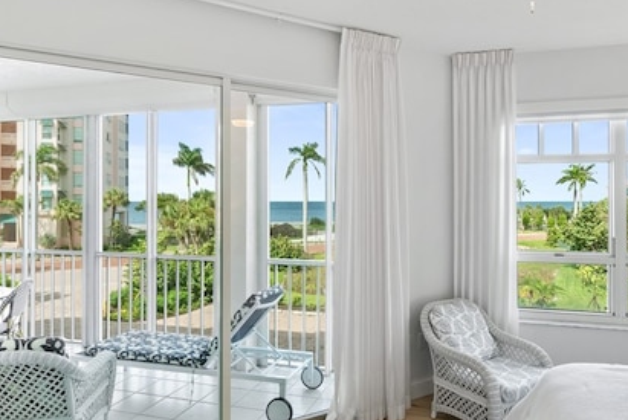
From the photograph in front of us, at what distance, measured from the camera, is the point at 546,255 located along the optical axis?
347 centimetres

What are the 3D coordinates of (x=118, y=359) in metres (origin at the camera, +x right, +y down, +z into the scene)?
(-1.16, 0.90, 2.89)

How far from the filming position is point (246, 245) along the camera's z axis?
303 centimetres

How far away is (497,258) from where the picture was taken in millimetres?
3340

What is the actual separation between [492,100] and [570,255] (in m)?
1.38

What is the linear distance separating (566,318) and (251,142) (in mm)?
2717

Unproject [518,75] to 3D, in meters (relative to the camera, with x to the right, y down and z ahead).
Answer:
(1.61, -1.05, 3.38)

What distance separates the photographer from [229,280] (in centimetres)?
288

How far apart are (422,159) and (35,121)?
2.47 metres

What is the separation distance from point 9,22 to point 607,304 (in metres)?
4.17

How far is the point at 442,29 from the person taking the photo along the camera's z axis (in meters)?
3.00

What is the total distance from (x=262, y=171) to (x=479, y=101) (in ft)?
5.73

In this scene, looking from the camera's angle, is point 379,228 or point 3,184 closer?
point 3,184

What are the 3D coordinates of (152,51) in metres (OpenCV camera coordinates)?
(-0.87, -0.87, 2.60)

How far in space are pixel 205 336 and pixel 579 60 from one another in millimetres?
3296

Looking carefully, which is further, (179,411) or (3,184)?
(179,411)

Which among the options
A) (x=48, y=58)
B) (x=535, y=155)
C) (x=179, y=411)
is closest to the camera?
(x=48, y=58)

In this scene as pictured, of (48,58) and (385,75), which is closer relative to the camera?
(48,58)

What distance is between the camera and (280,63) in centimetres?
294

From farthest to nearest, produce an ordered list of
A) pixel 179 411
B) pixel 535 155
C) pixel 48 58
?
pixel 535 155 > pixel 179 411 > pixel 48 58

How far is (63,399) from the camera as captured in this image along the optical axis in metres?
2.52

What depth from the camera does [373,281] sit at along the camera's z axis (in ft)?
10.0

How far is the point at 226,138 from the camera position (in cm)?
288
